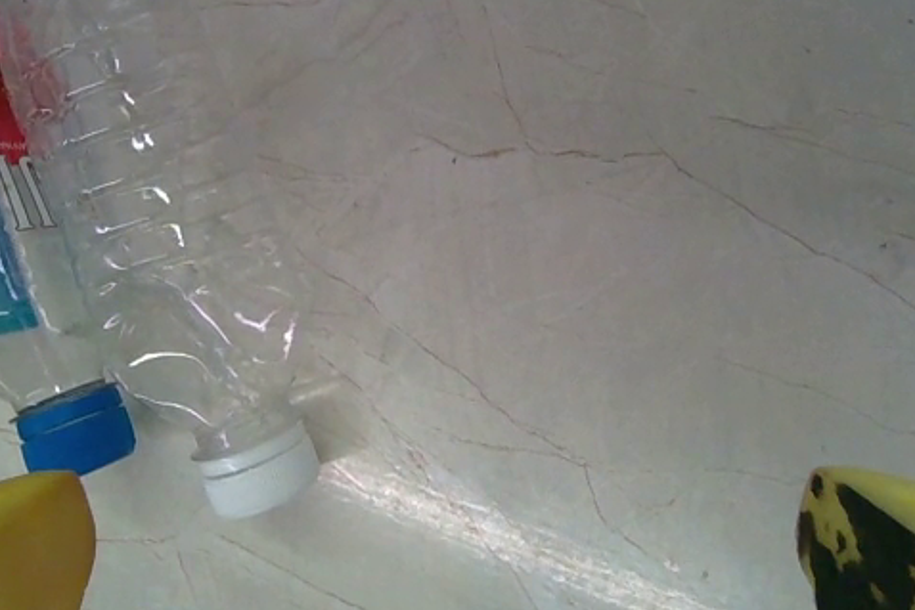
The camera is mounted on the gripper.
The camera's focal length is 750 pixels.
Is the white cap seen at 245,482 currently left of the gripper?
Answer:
Yes
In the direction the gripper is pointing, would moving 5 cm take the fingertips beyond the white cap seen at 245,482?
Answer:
No
